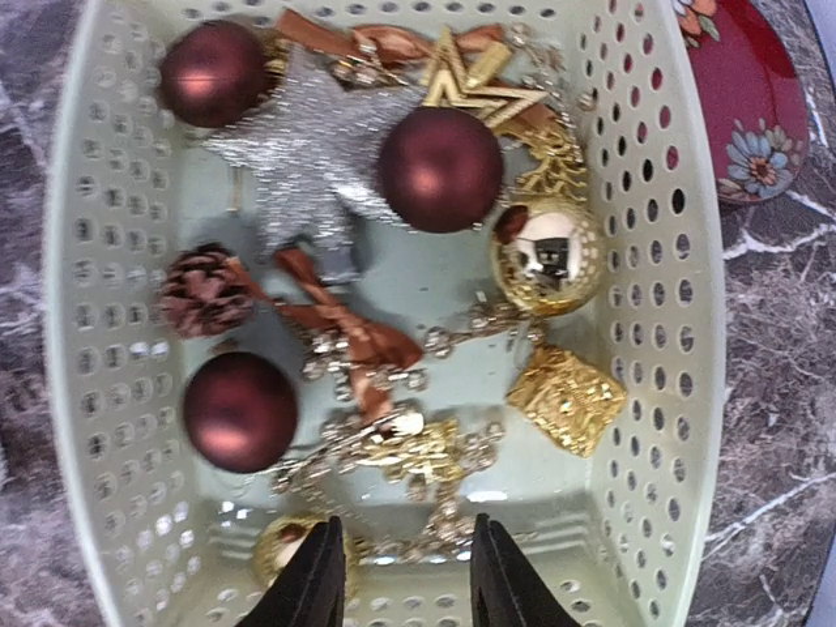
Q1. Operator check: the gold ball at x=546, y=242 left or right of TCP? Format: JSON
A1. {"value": "right"}

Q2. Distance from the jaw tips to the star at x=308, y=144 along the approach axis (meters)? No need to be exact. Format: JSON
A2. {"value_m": 0.12}

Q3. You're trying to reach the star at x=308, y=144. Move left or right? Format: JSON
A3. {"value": "left"}

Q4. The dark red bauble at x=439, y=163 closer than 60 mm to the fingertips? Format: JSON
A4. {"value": false}

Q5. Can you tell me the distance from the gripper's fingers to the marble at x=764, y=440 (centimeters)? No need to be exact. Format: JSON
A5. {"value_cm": 23}

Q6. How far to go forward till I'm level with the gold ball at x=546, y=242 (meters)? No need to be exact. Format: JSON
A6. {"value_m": 0.09}

